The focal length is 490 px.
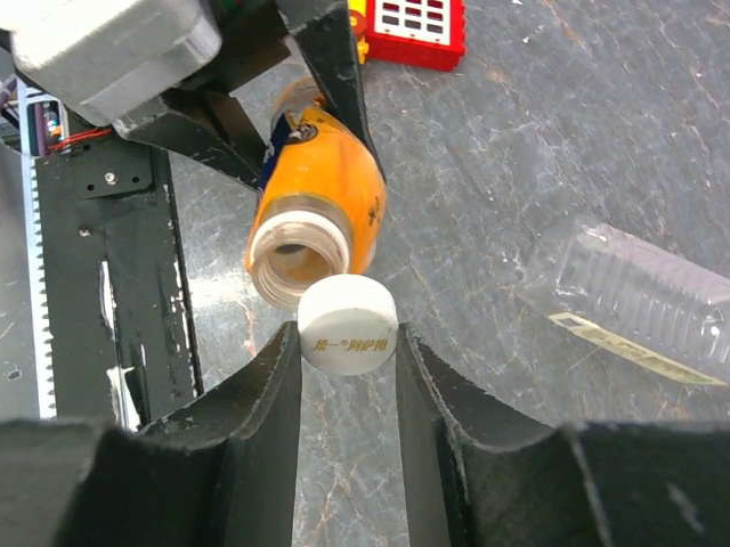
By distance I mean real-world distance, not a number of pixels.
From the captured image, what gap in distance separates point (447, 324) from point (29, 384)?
1.171 feet

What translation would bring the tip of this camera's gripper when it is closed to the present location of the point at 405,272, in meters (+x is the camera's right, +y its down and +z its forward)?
(0.041, -0.018, 0.298)

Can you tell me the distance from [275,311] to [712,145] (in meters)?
0.465

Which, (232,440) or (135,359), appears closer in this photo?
(232,440)

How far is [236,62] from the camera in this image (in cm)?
20.3

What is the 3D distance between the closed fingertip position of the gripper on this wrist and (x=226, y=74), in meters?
0.132

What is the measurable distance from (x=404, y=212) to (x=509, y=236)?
0.330ft

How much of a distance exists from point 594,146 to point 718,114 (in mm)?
142

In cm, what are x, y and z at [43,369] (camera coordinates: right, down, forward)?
(-26.8, 8.1, 40.3)

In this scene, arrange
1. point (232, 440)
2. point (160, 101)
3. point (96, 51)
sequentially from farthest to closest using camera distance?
point (160, 101) → point (96, 51) → point (232, 440)

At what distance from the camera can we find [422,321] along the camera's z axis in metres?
0.439

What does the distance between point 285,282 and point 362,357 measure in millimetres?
39

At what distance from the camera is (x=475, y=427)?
7.3 cm

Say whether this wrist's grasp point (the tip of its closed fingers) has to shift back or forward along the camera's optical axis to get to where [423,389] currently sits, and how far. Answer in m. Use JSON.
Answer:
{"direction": "back", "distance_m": 0.056}

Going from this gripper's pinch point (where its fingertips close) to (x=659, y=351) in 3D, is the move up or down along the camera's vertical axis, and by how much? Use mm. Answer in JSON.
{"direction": "down", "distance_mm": 43}

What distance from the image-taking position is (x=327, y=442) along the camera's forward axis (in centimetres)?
41.0

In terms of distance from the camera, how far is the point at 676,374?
1.350 feet

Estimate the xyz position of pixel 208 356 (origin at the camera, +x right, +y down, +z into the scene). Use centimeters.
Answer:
(-13.4, 7.1, 41.8)

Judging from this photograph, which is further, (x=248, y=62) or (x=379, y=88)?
(x=379, y=88)

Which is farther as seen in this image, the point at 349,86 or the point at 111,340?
the point at 111,340

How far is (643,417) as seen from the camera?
434mm

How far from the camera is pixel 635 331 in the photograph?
379mm

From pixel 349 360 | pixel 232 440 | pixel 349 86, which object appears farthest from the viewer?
pixel 349 86

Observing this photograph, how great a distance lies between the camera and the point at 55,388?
0.400 metres

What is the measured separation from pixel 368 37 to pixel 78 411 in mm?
414

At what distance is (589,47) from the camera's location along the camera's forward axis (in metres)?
0.517

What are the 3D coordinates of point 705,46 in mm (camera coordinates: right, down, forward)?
(363, -243, 529)
